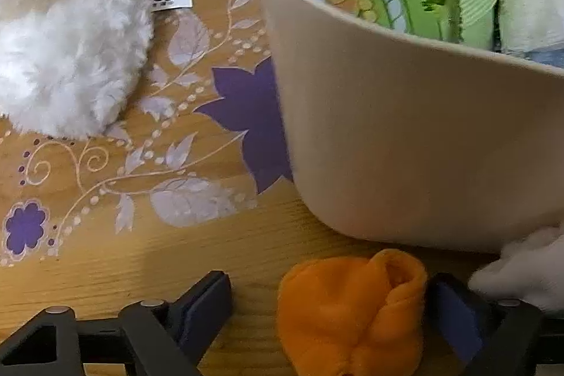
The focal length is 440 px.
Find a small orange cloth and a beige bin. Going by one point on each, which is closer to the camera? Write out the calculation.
Small orange cloth: at (349, 318), depth: about 12.8 cm
Beige bin: at (418, 140), depth: about 9.3 cm
Depths: 9.3 < 12.8
Closer to the camera: beige bin
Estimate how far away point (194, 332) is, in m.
0.11
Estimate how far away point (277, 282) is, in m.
0.17
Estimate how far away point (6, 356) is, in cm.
6.5
